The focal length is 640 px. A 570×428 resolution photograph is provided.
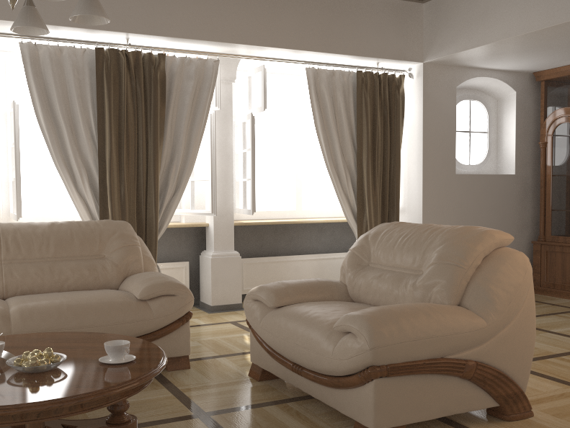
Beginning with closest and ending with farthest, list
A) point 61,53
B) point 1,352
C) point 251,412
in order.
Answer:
point 1,352 → point 251,412 → point 61,53

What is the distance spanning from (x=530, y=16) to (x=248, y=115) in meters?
2.44

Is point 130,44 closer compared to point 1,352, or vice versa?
point 1,352

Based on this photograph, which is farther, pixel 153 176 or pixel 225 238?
pixel 225 238

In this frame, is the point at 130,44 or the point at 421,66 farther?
the point at 421,66

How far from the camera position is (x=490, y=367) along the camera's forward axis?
292cm

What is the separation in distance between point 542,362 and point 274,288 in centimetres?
181

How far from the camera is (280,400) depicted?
329 cm

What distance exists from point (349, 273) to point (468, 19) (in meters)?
3.06

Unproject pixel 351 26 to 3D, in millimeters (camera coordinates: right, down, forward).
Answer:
(591, -1677, 5776)

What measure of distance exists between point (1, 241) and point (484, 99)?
5043mm

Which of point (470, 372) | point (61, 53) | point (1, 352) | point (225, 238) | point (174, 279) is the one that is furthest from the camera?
point (225, 238)

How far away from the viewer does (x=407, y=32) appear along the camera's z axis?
6.06 meters

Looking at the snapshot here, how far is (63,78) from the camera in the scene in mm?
4836

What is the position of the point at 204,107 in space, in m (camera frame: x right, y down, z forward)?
(-0.67, -0.88, 5.32)

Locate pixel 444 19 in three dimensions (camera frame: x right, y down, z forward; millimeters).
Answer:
(1448, -1759, 5887)

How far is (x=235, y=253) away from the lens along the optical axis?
230 inches

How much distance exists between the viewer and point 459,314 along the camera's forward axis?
9.51 ft

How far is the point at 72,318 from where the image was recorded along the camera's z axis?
354 centimetres

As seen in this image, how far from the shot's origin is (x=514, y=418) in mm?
3002

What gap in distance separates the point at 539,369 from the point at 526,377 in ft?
3.00

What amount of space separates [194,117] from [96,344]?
282 cm

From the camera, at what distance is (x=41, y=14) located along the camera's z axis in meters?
4.56
